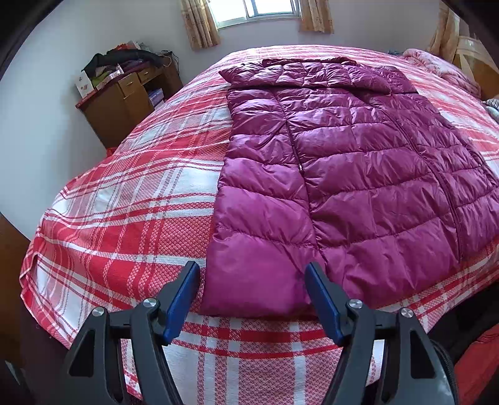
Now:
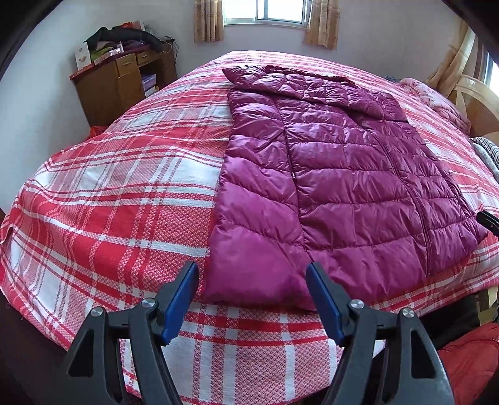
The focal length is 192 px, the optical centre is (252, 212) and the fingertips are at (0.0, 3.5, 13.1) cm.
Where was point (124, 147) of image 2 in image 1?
[130, 165]
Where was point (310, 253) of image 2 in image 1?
[323, 252]
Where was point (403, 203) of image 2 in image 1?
[425, 181]
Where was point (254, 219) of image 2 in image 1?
[255, 223]
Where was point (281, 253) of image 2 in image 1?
[287, 256]
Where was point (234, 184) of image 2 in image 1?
[233, 187]
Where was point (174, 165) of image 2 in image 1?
[175, 176]
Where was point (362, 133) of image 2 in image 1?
[370, 111]
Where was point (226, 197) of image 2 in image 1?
[224, 203]
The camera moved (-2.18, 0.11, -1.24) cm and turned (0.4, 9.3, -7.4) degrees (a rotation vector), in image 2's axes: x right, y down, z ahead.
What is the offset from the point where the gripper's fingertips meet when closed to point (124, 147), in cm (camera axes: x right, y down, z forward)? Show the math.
Same point in image 1: (130, 165)
Lens distortion: too large to triangulate
Depth by eye ≈ 21.1 cm
Right of the camera ≈ -17.7 cm
Down from the camera ≈ -9.1 cm
Offset = (right, down, depth) − fingertips = (-17.7, -9.1, 21.1) − (0.0, 3.5, 13.1) = (-17.7, -12.6, 8.0) cm
Would the fingertips close on that exact spot? no
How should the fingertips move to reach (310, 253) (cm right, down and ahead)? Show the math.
Same point in image 1: (323, 252)
Lens distortion: small
With the camera's turn undone = (323, 252) rotated by (-0.4, -9.3, 7.4) degrees = (284, 258)
Shift in x = 284 − 310 = -26 px
Pixels from centre = 284 − 252 = 32 px
Depth = (focal length × move right − pixels from centre × move ahead) ÷ shift = (192 × (-2.18) − 32 × (-1.24)) ÷ (-26) = (-418.56 − (-39.68)) ÷ (-26) = -378.88 ÷ (-26) = 14.6 cm
Right of the camera ≈ 4.6 cm
Down from the camera ≈ 3.3 cm
Offset = (right, down, depth) − fingertips = (4.6, 3.3, 14.6) − (0.0, 3.5, 13.1) = (4.6, -0.2, 1.5) cm
Would the fingertips close on that exact spot? maybe
